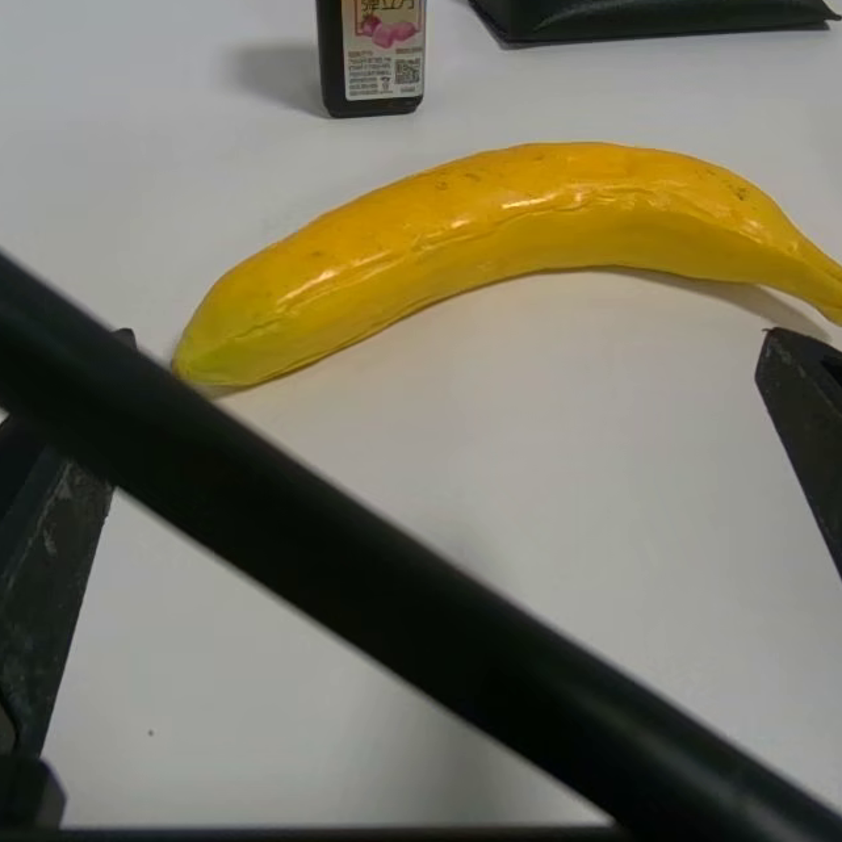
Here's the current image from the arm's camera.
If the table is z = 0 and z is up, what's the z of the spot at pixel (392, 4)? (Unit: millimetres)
It's 47 mm up.
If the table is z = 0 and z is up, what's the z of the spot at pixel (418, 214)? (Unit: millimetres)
Its height is 35 mm.
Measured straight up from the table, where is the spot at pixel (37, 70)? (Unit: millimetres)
It's 0 mm up.
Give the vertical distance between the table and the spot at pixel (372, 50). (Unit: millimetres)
It's 30 mm up.
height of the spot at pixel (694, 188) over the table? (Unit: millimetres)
Its height is 30 mm.
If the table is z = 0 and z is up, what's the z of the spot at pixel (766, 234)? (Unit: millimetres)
Its height is 24 mm.
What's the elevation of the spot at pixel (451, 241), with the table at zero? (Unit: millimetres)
Its height is 29 mm.
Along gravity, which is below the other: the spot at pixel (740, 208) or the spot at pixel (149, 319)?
It's the spot at pixel (149, 319).
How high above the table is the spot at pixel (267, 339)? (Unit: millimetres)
It's 21 mm up.
